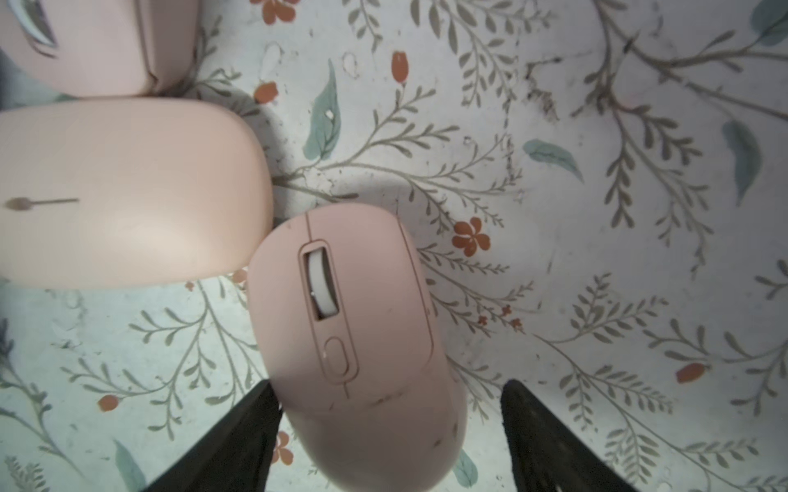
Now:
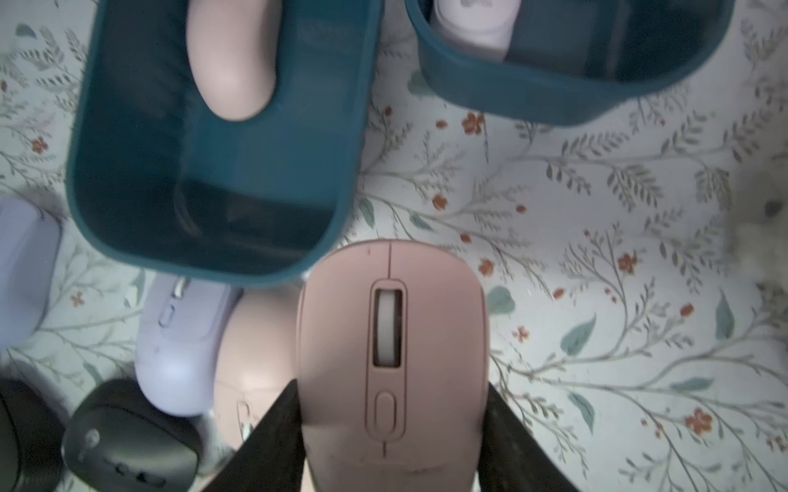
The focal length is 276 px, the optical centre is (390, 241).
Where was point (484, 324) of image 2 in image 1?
moved
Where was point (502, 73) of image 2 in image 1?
out of view
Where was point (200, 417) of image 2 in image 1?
out of view
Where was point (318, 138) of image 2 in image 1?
out of view
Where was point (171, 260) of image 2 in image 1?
out of view
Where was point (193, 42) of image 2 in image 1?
out of view
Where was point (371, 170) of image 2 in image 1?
out of view
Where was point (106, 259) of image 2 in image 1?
out of view
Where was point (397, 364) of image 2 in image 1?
moved
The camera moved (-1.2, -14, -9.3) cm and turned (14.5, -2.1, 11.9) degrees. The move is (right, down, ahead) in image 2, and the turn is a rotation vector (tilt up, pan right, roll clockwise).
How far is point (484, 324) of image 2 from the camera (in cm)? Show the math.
Same point in image 1: it moved, so can't triangulate
Depth ≈ 9.1 cm
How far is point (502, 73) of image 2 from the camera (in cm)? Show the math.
Same point in image 1: out of view, so can't triangulate
Depth ≈ 14.7 cm
